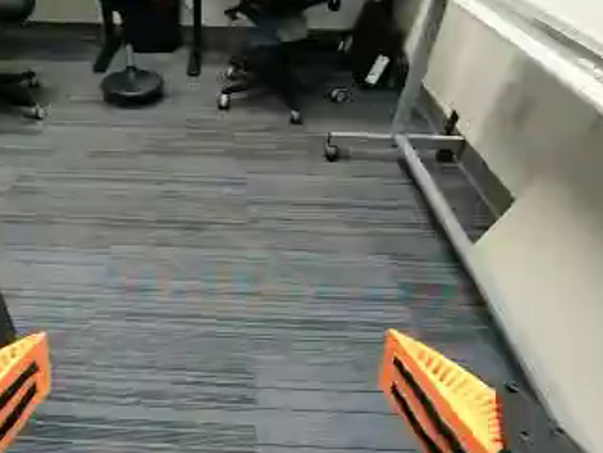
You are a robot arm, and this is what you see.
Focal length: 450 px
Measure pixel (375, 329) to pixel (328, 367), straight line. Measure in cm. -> They're about 20.0 cm apart.
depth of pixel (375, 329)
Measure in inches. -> That's 51.6 in.
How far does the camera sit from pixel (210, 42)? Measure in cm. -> Roughly 291.0 cm.
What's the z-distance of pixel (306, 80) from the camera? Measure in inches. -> Its depth is about 103.7 in.
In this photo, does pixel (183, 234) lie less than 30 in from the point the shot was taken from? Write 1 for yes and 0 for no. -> 0
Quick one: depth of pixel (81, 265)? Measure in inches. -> 51.0 in or so.
